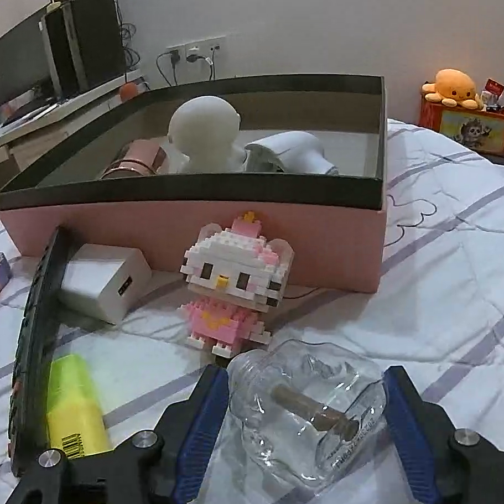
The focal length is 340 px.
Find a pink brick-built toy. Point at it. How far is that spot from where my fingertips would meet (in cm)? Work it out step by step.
Where the fingertips would meet: at (305, 381), depth ≈ 12.9 cm
Pink brick-built toy: at (237, 269), depth ≈ 12.8 cm
Ahead = object depth - fingertip depth = 12.8 - 12.9 = -0.1 cm
Right of the fingertips ≈ -2.6 cm
Down from the fingertips ≈ -4.3 cm
Distance = sqrt(ahead^2 + right^2 + down^2) = sqrt((-0.1)^2 + (-2.6)^2 + (-4.3)^2) = 5.0 cm
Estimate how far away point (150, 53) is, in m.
1.014
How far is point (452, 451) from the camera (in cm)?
7.0
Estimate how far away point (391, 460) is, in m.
0.100
